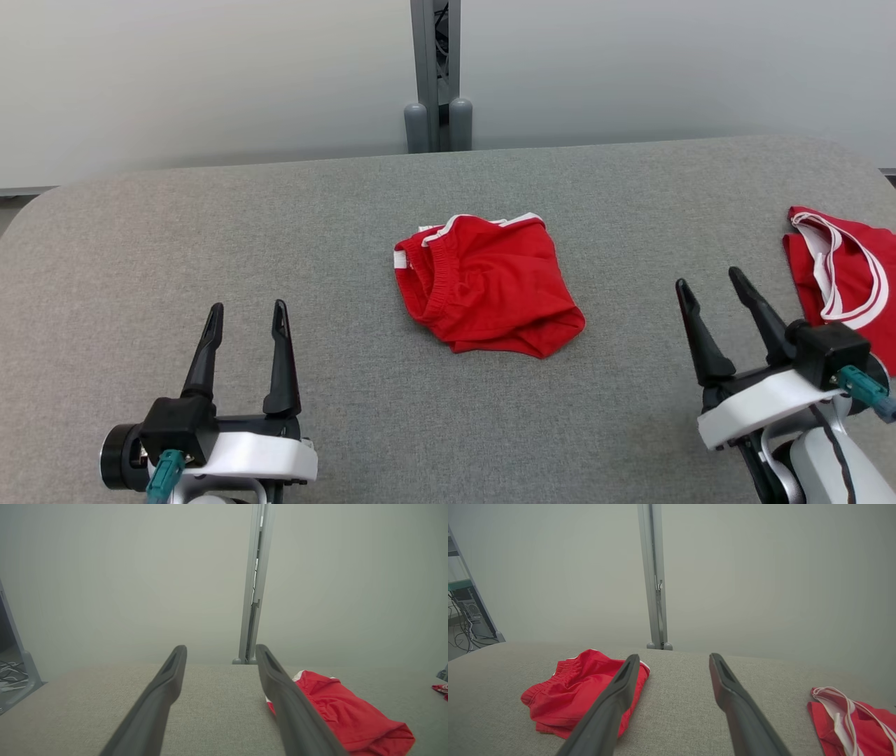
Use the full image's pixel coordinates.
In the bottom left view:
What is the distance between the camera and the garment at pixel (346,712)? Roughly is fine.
0.24m

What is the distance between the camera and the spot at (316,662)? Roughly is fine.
0.77m

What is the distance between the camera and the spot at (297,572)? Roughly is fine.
0.64m

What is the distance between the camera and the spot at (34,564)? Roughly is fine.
0.58m

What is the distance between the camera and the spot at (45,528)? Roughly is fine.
0.54m

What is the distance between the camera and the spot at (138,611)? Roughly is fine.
0.66m

